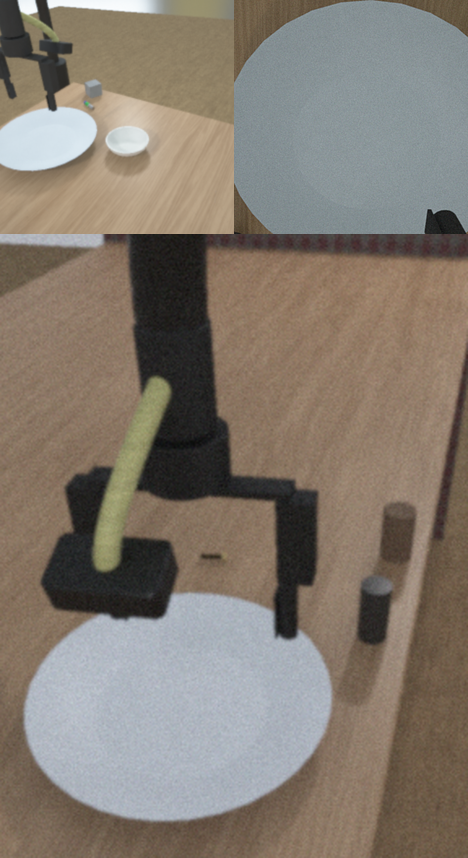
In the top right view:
**How far back from the lens is point (x=268, y=31)? No need to be exact. Tell me briefly.**
Close to 7 inches.

**Tell me if the plate at pixel (x=367, y=123) is nearer to the camera than 4 inches.**
nope

**Would point (x=377, y=225) be more than 4 inches from the camera in this shot?**
yep

